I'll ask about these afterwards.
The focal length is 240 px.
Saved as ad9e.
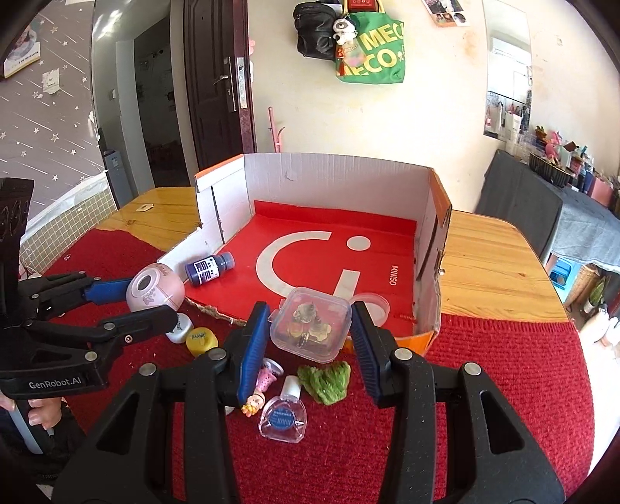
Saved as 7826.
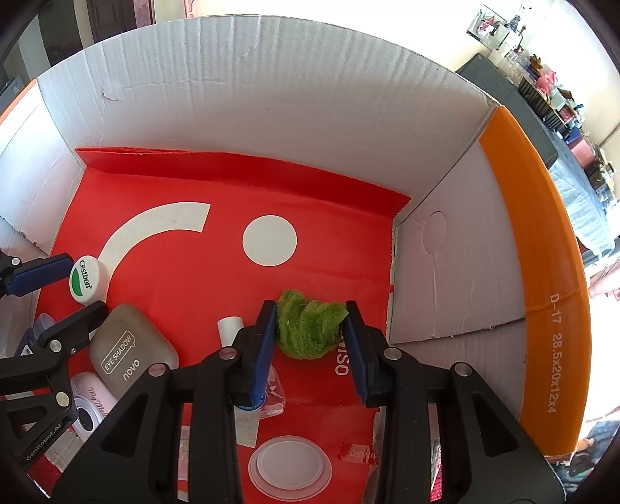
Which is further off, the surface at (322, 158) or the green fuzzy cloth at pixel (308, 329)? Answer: The surface at (322, 158).
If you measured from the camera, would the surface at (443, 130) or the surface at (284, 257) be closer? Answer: The surface at (443, 130).
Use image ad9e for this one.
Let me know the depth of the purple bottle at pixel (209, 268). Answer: 25.6 cm.
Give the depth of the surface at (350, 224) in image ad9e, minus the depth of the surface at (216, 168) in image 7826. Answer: 21.8 cm.
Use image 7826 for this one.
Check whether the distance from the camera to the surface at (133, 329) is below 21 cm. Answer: Yep.
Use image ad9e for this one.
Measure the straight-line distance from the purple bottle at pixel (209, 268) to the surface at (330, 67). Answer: 123.0 cm.
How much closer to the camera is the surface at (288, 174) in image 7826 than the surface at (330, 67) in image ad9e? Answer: 85.6 cm.
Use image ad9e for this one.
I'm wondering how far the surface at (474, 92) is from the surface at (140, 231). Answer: 146.8 cm.
